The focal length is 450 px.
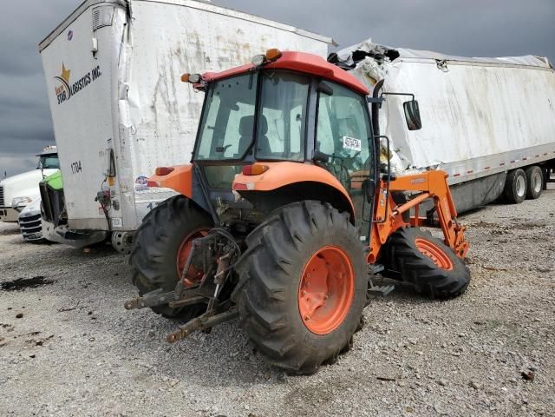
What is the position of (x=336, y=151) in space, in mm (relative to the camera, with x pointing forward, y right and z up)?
(4066, 528, 512)

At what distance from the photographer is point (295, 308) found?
3.12 meters

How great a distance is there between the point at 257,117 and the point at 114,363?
2.35 metres

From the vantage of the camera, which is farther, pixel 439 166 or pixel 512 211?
pixel 512 211

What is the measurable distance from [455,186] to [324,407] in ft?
25.3

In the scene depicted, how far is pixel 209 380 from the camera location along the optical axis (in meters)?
3.35

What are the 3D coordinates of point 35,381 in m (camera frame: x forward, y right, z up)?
(3.52, -1.88, -1.35)

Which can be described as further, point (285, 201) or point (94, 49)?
point (94, 49)

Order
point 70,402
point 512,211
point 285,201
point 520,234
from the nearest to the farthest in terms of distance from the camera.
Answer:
point 70,402 → point 285,201 → point 520,234 → point 512,211

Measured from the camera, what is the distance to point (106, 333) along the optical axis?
176 inches

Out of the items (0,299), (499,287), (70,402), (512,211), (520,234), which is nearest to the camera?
(70,402)

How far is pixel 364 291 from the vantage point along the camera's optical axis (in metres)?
3.64

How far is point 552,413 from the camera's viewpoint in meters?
2.71

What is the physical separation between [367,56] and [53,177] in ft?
20.9

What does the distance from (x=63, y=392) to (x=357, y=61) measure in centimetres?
682

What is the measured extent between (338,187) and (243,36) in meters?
3.78

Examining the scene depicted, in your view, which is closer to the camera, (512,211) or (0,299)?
(0,299)

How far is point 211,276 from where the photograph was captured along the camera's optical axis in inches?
149

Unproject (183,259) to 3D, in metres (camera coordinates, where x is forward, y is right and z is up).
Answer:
(4.28, -0.89, -0.48)

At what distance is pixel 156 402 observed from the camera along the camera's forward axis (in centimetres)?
309

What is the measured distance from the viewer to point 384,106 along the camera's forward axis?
25.7ft

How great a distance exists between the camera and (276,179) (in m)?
3.12

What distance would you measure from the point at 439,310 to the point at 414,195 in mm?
1522
